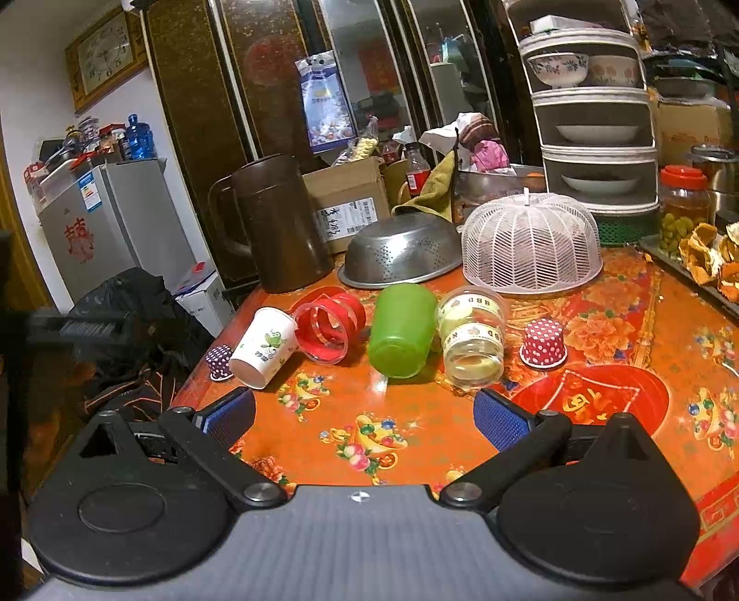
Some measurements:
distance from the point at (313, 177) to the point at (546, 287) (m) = 0.529
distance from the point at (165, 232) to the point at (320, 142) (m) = 1.011
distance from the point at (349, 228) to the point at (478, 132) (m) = 0.358
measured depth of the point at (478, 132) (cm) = 63.0
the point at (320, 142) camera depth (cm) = 103.9
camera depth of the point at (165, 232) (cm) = 152.5
